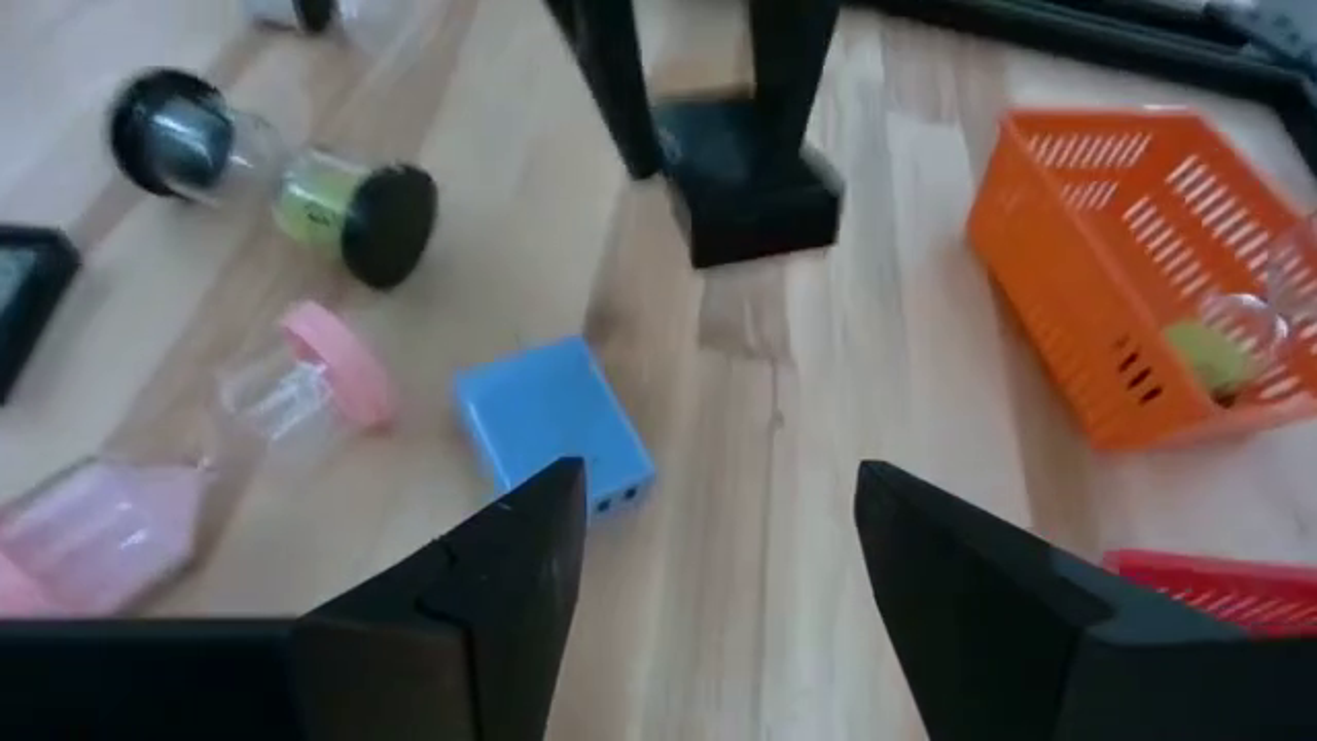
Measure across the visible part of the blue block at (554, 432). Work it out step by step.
True size ≈ 4.5 cm
Edges: (484, 466), (620, 402)
Size in pixels = √((620 - 484)² + (466 - 402)²) = 150 px
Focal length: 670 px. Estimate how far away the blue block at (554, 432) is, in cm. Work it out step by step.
Depth = focal length · true size / size in pixels = 670 · 4.5 / 150 = 20.1 cm
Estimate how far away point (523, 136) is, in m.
0.309
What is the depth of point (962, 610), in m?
0.075
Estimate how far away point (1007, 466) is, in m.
0.253
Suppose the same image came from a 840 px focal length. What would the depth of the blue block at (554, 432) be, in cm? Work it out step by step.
Depth = focal length · true size / size in pixels = 840 · 4.5 / 150 = 25.2 cm
